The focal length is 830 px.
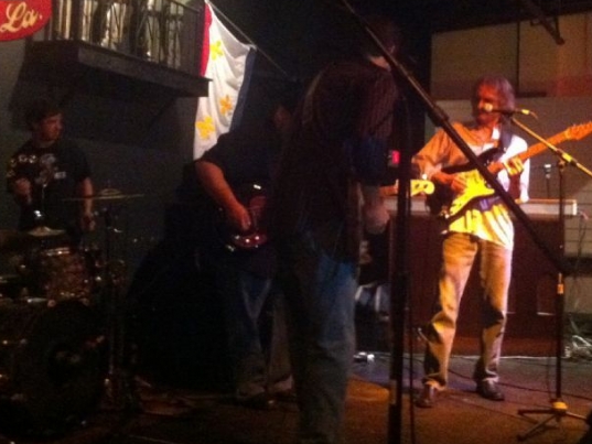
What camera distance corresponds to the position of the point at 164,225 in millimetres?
6631

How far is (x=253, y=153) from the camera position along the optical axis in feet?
16.3

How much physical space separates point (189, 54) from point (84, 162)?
1.86m

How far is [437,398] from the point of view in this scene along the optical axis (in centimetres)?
480

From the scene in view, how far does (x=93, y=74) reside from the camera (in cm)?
568

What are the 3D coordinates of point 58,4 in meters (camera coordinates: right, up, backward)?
(-1.57, 1.44, -5.47)

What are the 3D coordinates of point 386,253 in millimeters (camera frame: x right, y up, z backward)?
(712, -250, -6561)

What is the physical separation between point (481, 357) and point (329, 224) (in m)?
2.21

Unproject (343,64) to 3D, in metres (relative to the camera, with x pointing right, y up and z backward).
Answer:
(0.19, 0.62, -3.26)

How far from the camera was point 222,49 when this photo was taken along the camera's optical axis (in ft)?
23.5

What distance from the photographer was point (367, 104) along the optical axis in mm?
3170

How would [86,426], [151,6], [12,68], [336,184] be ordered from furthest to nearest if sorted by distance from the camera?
[151,6]
[12,68]
[86,426]
[336,184]

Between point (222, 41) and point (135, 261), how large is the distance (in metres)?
2.10

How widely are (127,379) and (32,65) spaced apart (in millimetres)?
2159

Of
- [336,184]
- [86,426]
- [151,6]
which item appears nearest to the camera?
[336,184]

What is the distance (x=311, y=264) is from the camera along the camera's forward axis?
10.6ft

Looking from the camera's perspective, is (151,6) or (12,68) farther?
(151,6)

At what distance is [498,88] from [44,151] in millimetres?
2699

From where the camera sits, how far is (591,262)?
32.1 ft

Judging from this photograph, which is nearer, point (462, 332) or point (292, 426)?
point (292, 426)

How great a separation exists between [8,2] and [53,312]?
2068 mm

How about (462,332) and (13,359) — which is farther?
(462,332)

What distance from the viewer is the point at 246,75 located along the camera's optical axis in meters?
7.54
